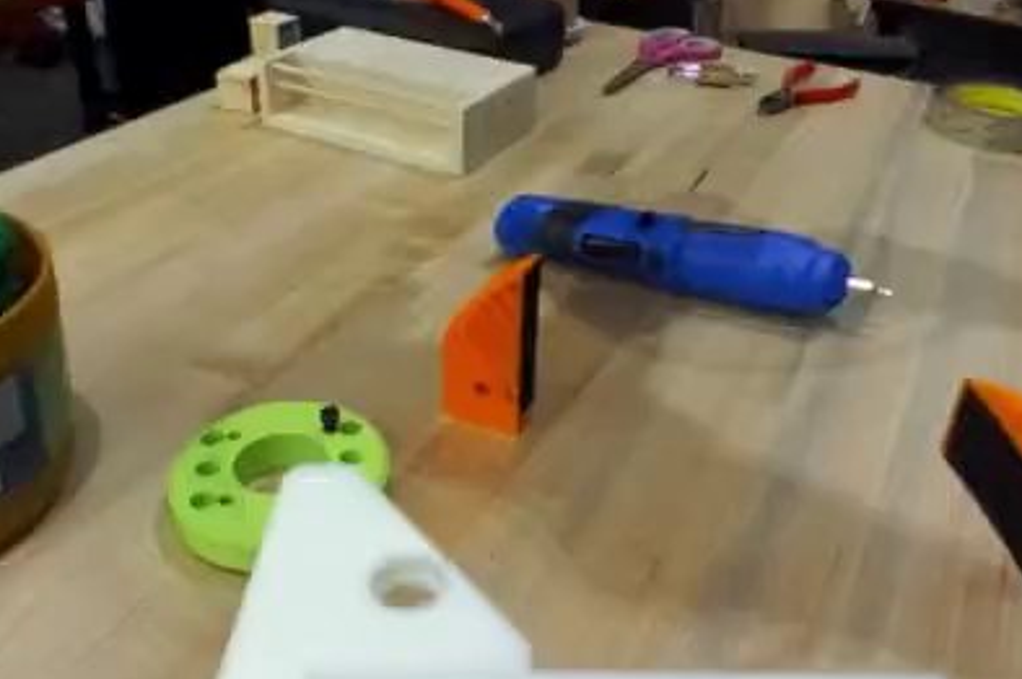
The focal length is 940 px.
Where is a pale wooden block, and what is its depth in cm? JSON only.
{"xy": [408, 102], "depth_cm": 68.7}
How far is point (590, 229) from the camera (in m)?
0.55
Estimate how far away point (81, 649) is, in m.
0.33
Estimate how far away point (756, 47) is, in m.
1.21
